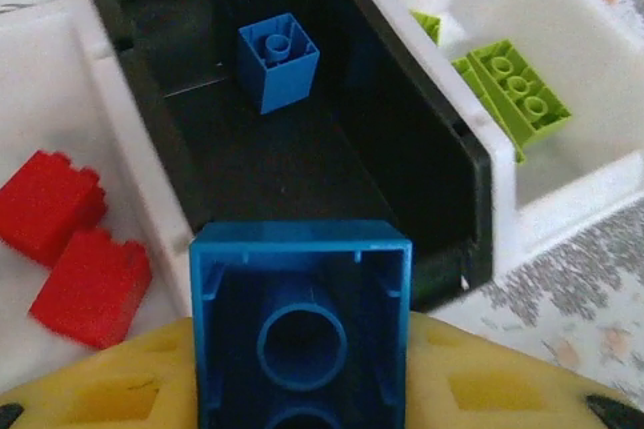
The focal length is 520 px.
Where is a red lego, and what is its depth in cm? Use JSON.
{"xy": [88, 300], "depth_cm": 20.4}
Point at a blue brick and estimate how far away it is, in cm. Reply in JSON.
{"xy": [278, 56], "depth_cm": 26.9}
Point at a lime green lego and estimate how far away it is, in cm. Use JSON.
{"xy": [530, 109], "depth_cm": 30.2}
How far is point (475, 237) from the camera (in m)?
0.222
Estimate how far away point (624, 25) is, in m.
0.264
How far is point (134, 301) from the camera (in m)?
0.221
